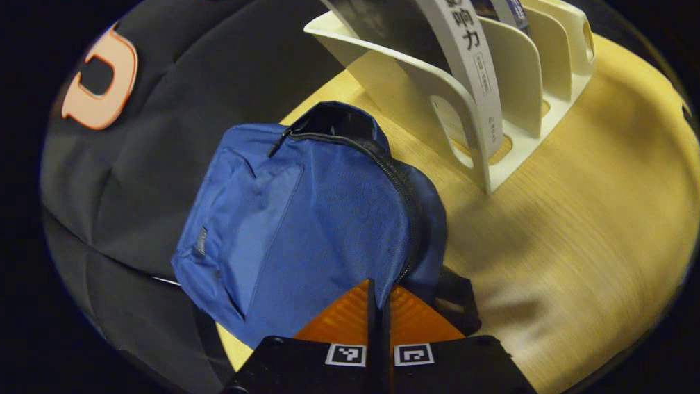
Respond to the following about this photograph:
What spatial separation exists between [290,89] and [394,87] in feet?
1.21

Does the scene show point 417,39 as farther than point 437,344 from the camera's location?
Yes

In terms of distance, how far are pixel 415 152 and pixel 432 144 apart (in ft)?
0.10

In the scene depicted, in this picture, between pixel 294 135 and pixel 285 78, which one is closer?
pixel 294 135

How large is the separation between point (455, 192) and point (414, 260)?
0.356 feet

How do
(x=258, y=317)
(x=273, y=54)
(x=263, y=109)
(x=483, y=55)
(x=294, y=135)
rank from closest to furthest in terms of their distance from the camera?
(x=483, y=55) → (x=258, y=317) → (x=294, y=135) → (x=273, y=54) → (x=263, y=109)

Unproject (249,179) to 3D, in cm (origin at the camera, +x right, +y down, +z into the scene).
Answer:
(-12.2, -2.3, 25.0)

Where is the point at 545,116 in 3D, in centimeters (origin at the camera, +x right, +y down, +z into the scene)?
(22.7, -10.8, 16.8)

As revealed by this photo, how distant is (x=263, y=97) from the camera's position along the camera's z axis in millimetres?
419

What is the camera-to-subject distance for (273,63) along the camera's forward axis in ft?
1.20

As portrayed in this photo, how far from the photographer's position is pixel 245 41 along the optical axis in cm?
29.1

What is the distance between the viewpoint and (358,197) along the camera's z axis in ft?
0.54

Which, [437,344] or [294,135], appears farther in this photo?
[294,135]

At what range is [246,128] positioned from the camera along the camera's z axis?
11.57 inches

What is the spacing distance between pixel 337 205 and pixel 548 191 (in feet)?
0.66

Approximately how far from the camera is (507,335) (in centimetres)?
12.2

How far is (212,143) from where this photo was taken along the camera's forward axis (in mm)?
435

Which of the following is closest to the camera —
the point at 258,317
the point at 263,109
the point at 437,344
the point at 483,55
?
the point at 437,344

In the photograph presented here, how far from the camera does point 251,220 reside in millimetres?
221

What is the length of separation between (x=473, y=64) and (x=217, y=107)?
0.47 m

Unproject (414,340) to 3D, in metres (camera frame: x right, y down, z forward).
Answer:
(0.025, 0.069, 0.073)

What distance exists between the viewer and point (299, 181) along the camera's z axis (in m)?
0.21

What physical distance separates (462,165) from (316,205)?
0.14m
